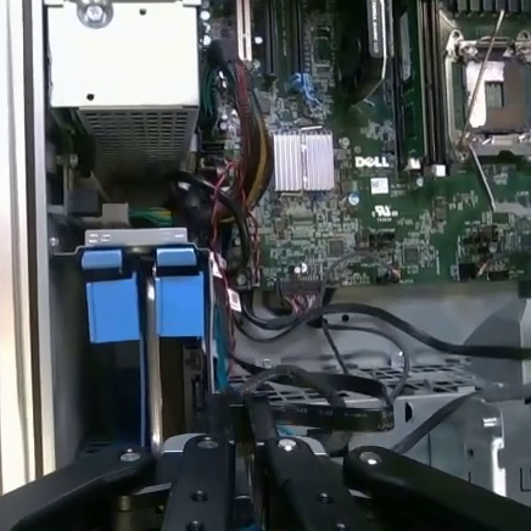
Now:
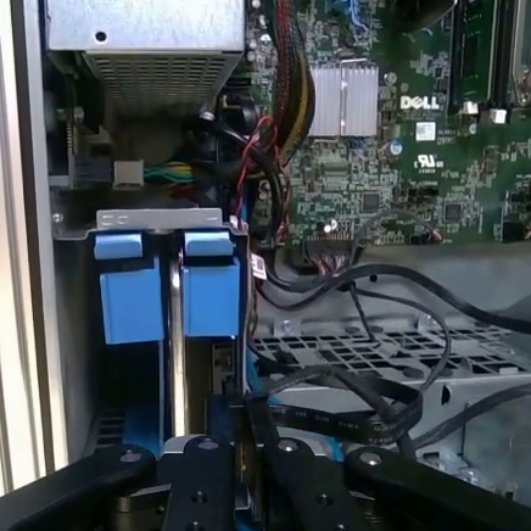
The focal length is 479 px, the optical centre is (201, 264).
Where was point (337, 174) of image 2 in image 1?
[305, 223]
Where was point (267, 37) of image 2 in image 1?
[235, 110]
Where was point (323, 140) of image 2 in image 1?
[289, 194]
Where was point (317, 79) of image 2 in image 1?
[279, 143]
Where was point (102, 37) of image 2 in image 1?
[92, 97]
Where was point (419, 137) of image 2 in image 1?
[374, 190]
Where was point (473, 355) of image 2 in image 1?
[438, 380]
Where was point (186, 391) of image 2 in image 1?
[161, 389]
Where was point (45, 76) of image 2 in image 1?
[47, 129]
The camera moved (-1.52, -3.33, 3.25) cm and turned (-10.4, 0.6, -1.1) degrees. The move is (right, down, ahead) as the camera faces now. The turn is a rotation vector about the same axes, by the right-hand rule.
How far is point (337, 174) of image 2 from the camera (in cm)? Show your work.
Match in image 1: (305, 223)
Lens distortion: small
Without the rotation = (305, 223) rotated by (10.4, -0.6, 1.1) degrees = (305, 135)
Parallax in y = 135 - 174 = -39 px
Pixels from centre = 135 - 264 = -129 px
Depth = (focal length * move down - pixels from centre * move ahead) / parallax = (479 * (-3.33) - (-129) * 3.25) / (-39) = (-1595.07 - (-419.25)) / (-39) = -1175.82 / (-39) = 30.1 cm
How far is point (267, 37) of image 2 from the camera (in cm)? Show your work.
Match in image 1: (235, 110)
Lens distortion: small
Without the rotation = (235, 110) rotated by (10.4, -0.6, 1.1) degrees = (237, 8)
Parallax in x = 237 - 267 = -30 px
Pixels from centre = 237 - 201 = 36 px
Depth = (focal length * move right - pixels from centre * move ahead) / parallax = (479 * (-1.52) - 36 * 3.25) / (-30) = (-728.08 - 117) / (-30) = -845.08 / (-30) = 28.2 cm
